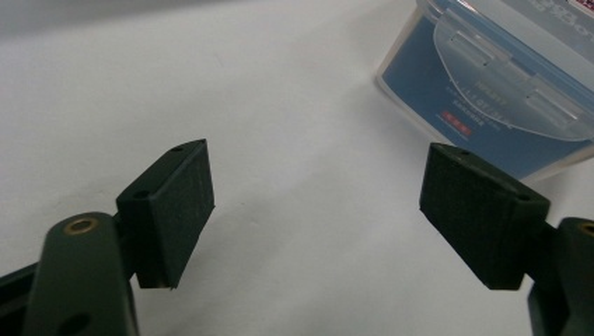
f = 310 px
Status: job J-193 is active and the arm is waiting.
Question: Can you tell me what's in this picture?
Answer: Two dark gripper fingers reach over a plain white surface, with part of a lidded plastic container showing at one edge.

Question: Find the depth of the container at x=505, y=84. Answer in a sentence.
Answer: I'd estimate 14 cm.

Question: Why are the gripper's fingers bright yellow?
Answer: They aren't yellow; the gripper's fingers are dark, close to black.

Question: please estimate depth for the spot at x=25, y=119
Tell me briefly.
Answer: Around 13 cm.

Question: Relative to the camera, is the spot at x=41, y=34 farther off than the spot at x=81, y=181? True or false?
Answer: true

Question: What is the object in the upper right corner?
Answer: A plastic container with a lid

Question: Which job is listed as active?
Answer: Job J-193

